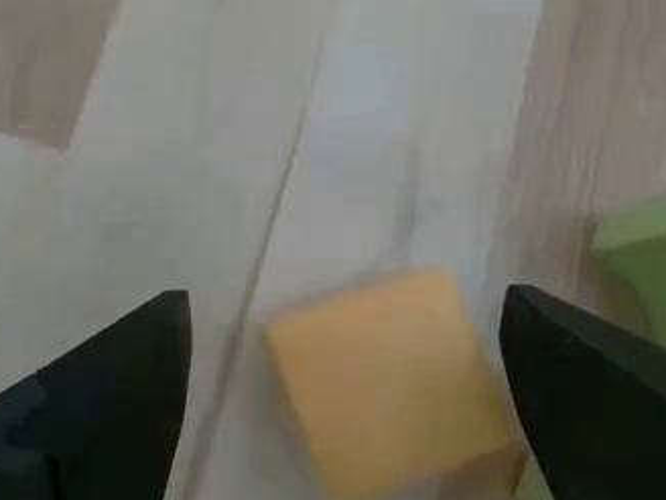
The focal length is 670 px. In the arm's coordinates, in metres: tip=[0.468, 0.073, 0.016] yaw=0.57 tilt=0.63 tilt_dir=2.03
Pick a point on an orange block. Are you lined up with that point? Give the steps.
Orange block: at (390, 385)
Spot straight below the gripper: (337, 325)
Error right in the picture: about 0.009 m
Error up in the picture: about -0.010 m
Picture right, in the arm's axes = (cos(yaw), sin(yaw)) = (cos(0.57), sin(0.57)) = (0.842, 0.540)
Picture up, in the arm's axes = (-sin(yaw), cos(yaw)) = (-0.540, 0.842)
Move = error right * picture right + error up * picture up = 0.009 * (0.842, 0.540) + (-0.010) * (-0.540, 0.842) = (0.013, -0.004) m
Goal = tip + move = (0.468, 0.073) + (0.013, -0.004) = (0.481, 0.069) m
Length of the move = sqrt(0.013^2 + (-0.004)^2) = 0.014 m
Lined up (within 0.02 m)? 0.014 < 0.02, so yes
